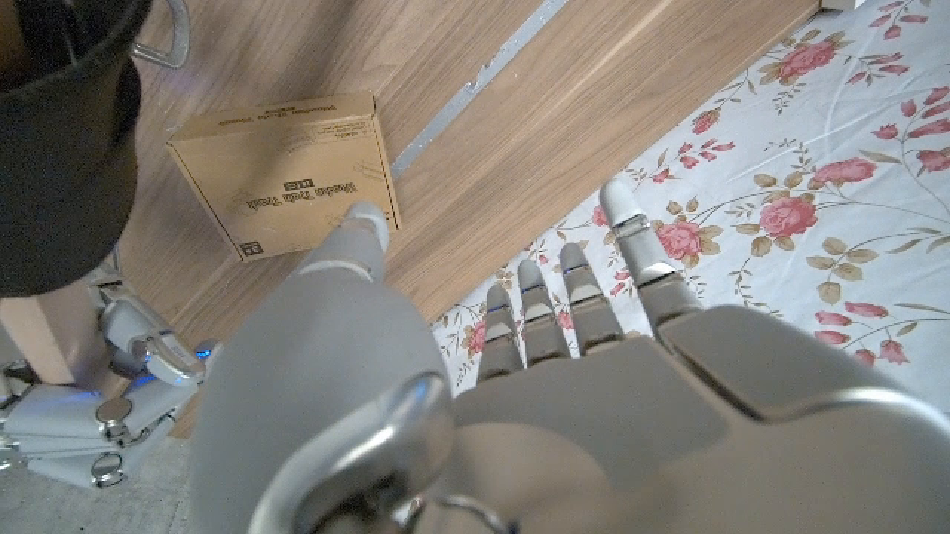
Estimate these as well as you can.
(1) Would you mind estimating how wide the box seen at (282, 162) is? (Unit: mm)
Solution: Roughly 202 millimetres
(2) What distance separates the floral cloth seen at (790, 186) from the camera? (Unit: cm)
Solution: Roughly 37.5 centimetres
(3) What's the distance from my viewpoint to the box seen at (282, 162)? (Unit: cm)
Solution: Roughly 35.2 centimetres
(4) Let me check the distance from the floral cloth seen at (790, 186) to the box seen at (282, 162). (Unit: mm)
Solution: Roughly 565 millimetres
